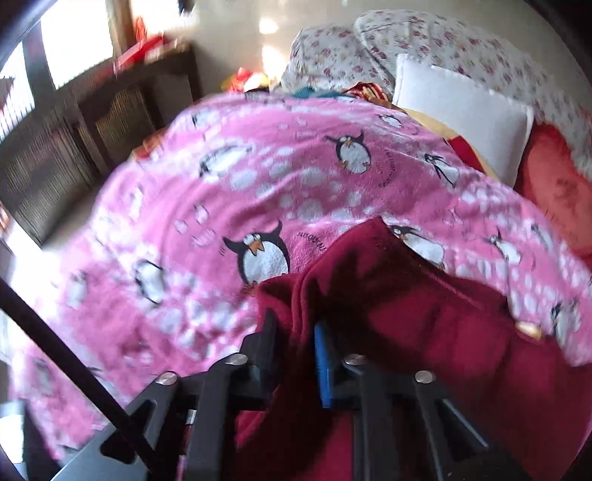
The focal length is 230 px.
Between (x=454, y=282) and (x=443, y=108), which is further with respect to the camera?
(x=443, y=108)

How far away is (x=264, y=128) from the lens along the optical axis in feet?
0.731

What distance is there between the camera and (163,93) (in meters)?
1.440

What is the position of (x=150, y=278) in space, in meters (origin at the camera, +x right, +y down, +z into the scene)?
(-0.130, 0.032, 0.174)

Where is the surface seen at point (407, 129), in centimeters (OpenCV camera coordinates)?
(15.3, -15.4, 26.4)

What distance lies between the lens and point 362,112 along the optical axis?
0.922 ft

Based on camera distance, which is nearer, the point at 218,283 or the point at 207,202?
the point at 218,283

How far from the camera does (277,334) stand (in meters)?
0.096

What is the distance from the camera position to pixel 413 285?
0.386 feet

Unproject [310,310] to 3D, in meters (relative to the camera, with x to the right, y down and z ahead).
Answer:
(0.007, 0.032, 0.103)

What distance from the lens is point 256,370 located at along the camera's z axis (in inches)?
2.78

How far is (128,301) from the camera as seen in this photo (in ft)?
0.554

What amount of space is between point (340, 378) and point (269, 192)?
141 mm

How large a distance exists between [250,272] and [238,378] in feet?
0.269

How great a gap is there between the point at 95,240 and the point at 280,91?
0.707 metres

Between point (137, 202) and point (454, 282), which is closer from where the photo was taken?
point (454, 282)

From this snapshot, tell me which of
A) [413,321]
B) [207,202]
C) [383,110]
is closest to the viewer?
[413,321]

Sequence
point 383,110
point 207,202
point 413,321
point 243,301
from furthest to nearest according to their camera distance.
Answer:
point 383,110 → point 207,202 → point 243,301 → point 413,321

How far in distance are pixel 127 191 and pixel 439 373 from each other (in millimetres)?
381

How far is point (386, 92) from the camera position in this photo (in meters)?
0.498

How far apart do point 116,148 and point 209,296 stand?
7.697ft

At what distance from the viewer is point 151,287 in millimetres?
174

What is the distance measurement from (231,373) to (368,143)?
0.223 m
